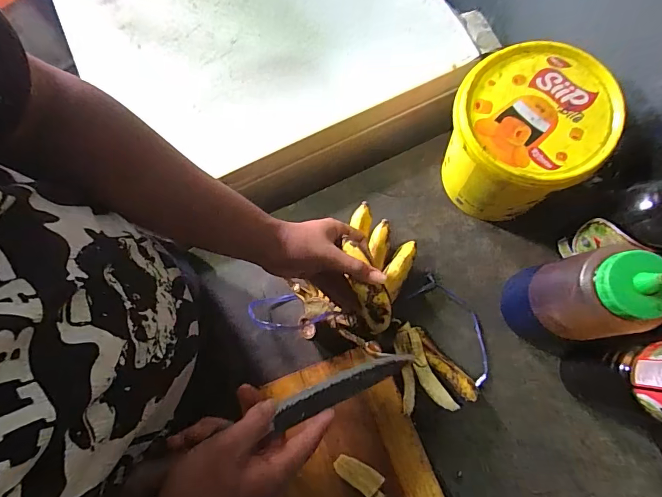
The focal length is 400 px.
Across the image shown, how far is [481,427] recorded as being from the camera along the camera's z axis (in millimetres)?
504

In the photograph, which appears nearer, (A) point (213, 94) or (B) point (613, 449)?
(B) point (613, 449)

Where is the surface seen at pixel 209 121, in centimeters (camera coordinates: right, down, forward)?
(-18.1, -18.9, 59.2)

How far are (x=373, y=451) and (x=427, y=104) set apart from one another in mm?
506

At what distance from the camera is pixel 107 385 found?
0.813 ft

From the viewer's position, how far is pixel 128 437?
0.276m

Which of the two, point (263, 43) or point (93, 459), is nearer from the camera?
point (93, 459)

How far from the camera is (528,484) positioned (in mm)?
488

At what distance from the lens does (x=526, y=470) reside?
0.491m

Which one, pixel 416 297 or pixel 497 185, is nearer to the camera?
pixel 497 185

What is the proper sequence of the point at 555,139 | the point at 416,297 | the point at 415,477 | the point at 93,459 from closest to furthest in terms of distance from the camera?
the point at 93,459 < the point at 555,139 < the point at 415,477 < the point at 416,297

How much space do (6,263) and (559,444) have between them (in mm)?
590

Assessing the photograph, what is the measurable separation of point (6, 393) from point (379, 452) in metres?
0.406

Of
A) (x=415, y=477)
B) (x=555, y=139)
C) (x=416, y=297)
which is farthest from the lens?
(x=416, y=297)

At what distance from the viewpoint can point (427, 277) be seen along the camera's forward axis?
0.549 m

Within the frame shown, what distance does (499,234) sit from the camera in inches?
22.14

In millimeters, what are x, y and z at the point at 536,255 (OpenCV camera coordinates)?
(283, 10, 546)

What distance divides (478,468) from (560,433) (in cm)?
11.2

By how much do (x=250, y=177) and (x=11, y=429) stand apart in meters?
0.437

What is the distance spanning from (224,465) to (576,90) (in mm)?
490

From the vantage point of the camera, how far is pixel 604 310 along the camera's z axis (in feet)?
1.119

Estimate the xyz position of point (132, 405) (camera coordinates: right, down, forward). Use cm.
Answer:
(-13.8, 10.9, 27.5)

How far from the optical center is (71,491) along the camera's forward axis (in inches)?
8.69
